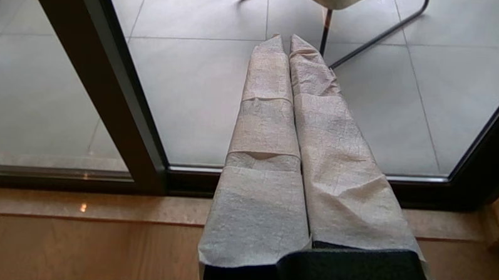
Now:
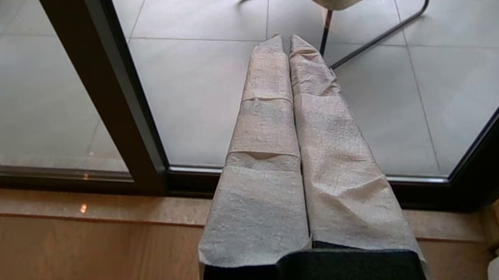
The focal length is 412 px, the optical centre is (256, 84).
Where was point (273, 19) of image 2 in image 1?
[273, 18]
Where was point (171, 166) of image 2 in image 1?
[171, 166]
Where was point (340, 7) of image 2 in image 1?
[340, 7]
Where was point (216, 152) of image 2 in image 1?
[216, 151]
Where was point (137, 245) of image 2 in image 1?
[137, 245]
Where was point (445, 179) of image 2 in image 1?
[445, 178]
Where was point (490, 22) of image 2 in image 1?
[490, 22]
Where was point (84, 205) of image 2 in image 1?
[84, 204]
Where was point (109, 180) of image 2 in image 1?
[109, 180]
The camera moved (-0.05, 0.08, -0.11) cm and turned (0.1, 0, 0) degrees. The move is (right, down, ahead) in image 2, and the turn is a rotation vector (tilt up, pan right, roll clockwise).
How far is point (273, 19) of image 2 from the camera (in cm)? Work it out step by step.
Same point in image 1: (273, 18)
Lens distortion: small
Corrected for the turn = (273, 18) rotated by (-0.1, 0, 0) degrees = (273, 19)
Shift in x = 273 - 273 = 0 px, too small to triangulate
Depth ≈ 165.7 cm
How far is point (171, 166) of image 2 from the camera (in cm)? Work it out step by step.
Same point in image 1: (171, 166)
Lens distortion: small
Corrected for the turn = (171, 166) rotated by (-0.1, 0, 0) degrees = (171, 167)
Shift in y = 167 - 166 = 1 px, too small to triangulate
Depth ≈ 122.1 cm
